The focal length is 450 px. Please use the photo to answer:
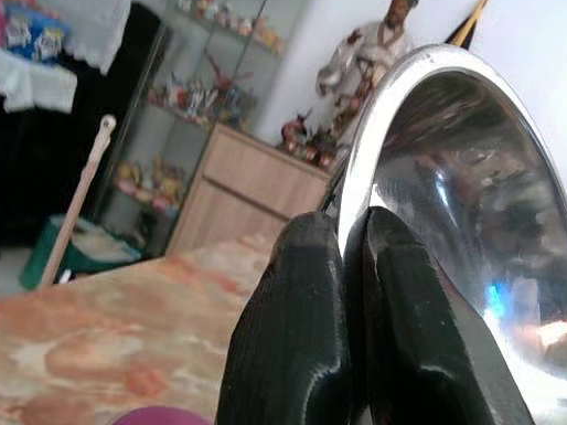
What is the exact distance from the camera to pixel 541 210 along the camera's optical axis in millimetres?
184

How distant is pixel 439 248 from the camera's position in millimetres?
176

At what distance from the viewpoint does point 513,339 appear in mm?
189

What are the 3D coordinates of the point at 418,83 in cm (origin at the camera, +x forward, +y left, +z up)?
(11.8, -3.6, 3.5)

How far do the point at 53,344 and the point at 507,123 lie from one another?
409 millimetres

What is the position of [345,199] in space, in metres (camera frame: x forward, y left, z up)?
(0.093, -0.013, 0.003)

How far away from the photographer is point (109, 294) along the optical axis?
52.9 cm

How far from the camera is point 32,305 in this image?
457mm

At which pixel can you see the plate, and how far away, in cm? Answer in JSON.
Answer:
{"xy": [482, 263], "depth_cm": 18.8}

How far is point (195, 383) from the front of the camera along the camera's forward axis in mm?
443

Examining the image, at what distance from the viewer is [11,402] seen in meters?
0.337

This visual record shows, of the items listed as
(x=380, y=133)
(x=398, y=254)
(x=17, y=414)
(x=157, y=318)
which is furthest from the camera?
(x=157, y=318)

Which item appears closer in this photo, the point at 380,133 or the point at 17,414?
the point at 380,133

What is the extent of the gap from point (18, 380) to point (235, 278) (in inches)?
15.55

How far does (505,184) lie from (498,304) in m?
0.052

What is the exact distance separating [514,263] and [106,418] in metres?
0.318

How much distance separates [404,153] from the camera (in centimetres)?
16.1

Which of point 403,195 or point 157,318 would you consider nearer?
point 403,195
